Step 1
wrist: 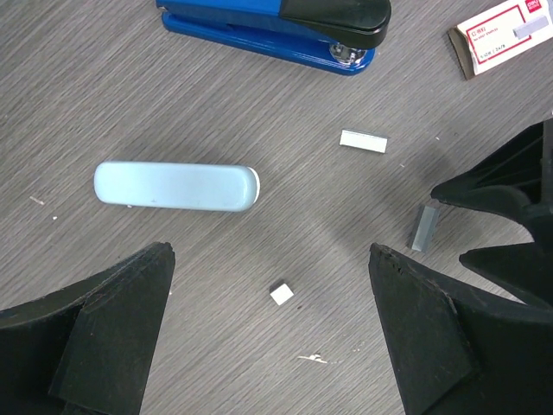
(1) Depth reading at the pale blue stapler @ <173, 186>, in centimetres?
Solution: 20.6 cm
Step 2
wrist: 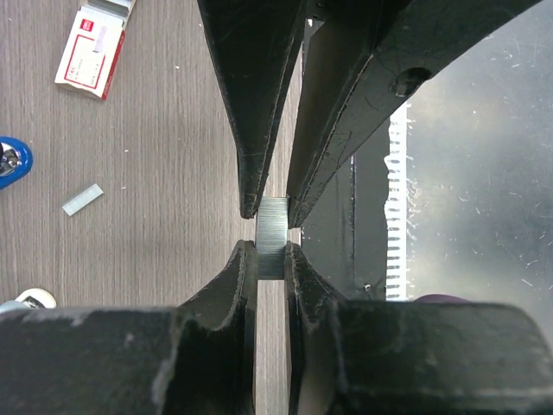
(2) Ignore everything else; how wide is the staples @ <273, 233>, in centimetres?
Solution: 1.3 cm
